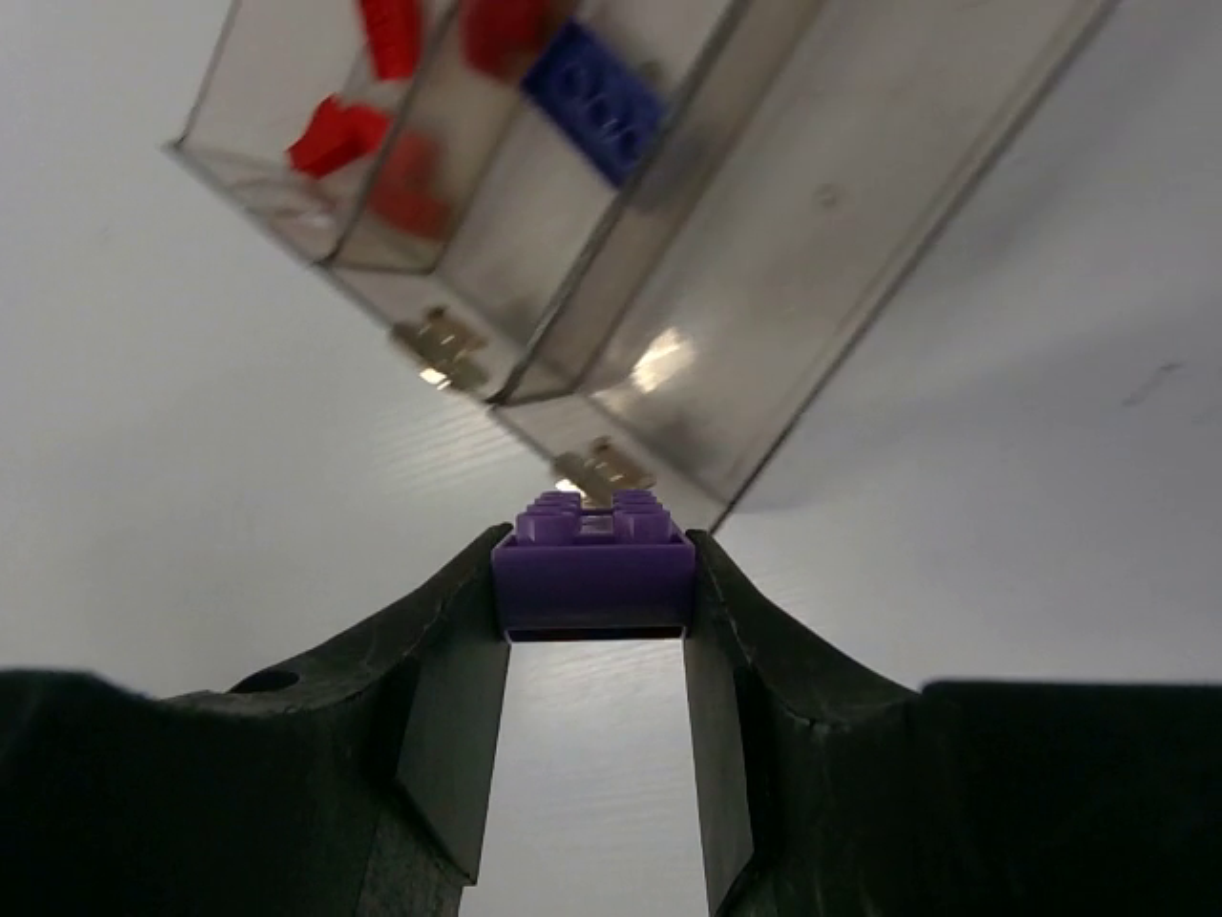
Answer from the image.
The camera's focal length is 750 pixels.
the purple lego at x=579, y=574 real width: 1.3 inches.
